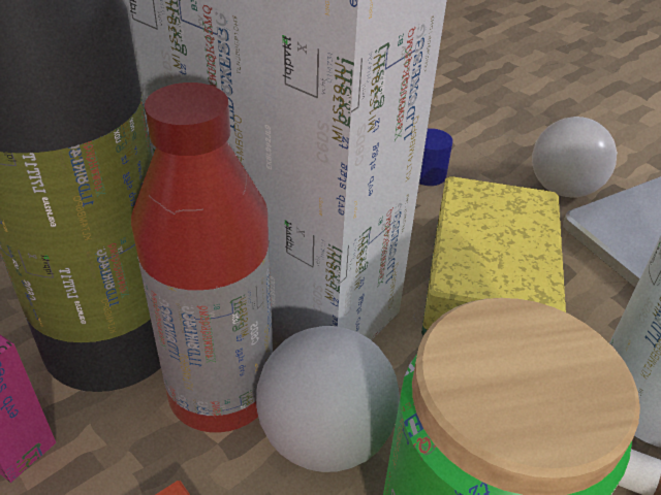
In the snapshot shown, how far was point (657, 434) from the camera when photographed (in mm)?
334

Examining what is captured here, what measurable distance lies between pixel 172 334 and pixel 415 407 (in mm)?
119

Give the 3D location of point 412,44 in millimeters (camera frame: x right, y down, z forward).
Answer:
(33, -81, 273)

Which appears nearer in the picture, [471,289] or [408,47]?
[408,47]

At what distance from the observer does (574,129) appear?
46.3cm

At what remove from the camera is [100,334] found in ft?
1.079

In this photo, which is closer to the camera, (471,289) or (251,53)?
(251,53)

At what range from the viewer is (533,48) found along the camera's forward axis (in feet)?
2.218

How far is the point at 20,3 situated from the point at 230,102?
0.094 metres

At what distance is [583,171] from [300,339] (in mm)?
256

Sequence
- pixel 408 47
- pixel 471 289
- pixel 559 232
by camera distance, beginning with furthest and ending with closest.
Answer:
pixel 559 232 → pixel 471 289 → pixel 408 47

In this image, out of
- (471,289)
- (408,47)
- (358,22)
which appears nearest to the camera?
(358,22)

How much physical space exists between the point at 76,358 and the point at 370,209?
164 mm

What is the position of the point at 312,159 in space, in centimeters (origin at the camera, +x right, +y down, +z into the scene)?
(-0.8, -3.7, 28.5)

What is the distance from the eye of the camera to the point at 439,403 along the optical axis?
0.706ft

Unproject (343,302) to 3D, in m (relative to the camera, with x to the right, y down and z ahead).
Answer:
(0.006, 0.027, 0.332)

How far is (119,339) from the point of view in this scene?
336mm

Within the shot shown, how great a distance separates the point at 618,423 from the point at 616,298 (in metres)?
0.228

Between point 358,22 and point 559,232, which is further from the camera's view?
point 559,232

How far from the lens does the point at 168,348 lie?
305 millimetres

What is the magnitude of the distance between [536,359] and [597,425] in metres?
0.029

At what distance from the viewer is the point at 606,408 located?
0.709 feet

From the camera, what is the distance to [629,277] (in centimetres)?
42.9
